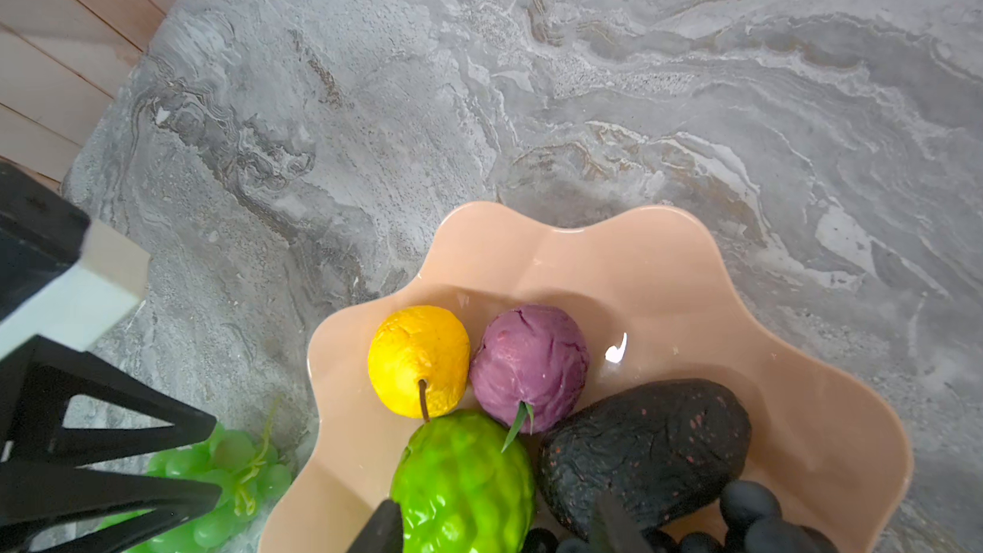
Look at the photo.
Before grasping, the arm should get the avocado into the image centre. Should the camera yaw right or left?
right

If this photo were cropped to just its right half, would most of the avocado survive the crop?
yes

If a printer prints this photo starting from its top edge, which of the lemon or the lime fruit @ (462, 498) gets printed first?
the lemon

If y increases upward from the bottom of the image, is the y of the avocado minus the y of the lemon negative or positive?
negative

